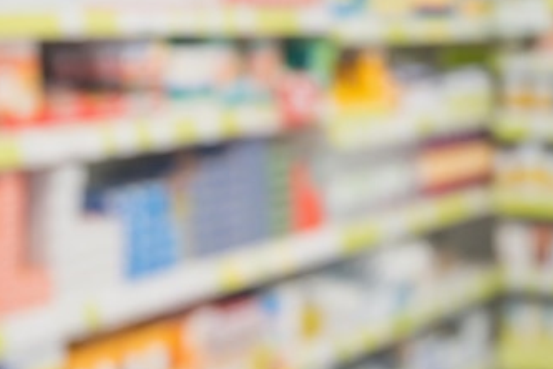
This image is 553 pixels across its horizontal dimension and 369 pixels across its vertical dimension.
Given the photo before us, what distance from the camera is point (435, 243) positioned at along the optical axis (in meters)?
5.92

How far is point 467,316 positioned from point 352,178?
3.60 feet

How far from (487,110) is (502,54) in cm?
22

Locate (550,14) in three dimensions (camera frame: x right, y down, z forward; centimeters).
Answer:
(99, -62, 554)

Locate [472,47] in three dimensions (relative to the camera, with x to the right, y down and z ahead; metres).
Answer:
(0.73, -0.51, 5.71)

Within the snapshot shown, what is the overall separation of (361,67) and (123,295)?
5.00 ft

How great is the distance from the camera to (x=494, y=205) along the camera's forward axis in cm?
567

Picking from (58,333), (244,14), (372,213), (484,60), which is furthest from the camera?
(484,60)

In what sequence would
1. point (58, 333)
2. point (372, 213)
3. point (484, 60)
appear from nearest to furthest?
1. point (58, 333)
2. point (372, 213)
3. point (484, 60)

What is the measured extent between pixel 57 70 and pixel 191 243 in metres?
0.55

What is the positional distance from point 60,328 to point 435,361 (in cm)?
219

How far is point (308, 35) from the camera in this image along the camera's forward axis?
441cm

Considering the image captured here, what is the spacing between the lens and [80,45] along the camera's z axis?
3874 mm

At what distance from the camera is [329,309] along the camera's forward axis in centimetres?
454

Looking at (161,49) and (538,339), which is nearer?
(161,49)

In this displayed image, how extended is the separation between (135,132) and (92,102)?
0.40 feet

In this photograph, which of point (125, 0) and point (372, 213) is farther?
point (372, 213)

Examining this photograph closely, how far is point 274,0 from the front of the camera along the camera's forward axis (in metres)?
4.15

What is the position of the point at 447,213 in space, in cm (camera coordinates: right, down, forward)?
(59, 10, 526)

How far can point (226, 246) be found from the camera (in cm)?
398

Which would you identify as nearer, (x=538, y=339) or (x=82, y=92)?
(x=82, y=92)

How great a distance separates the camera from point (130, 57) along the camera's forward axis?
369 cm

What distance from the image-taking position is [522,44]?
227 inches
